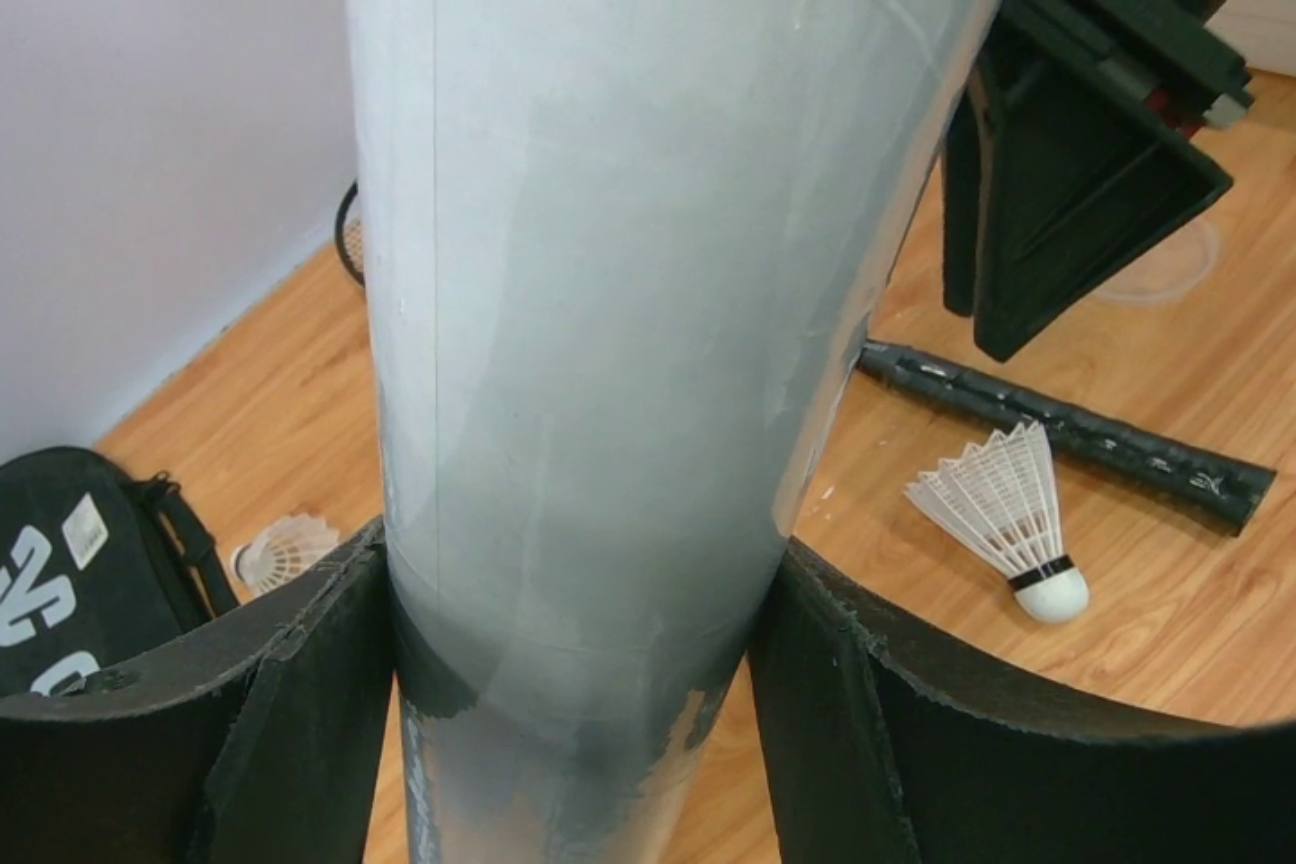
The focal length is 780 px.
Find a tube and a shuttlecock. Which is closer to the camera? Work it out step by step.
Tube: pixel (647, 162), depth ≈ 6.3 cm
Shuttlecock: pixel (292, 544), depth ≈ 48.0 cm
Comparison: 6.3 < 48.0
Closer to the camera: tube
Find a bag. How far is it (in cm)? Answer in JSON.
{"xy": [69, 575], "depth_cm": 58.0}
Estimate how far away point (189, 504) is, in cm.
57.7
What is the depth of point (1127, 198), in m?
0.23
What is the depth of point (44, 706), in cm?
6.1
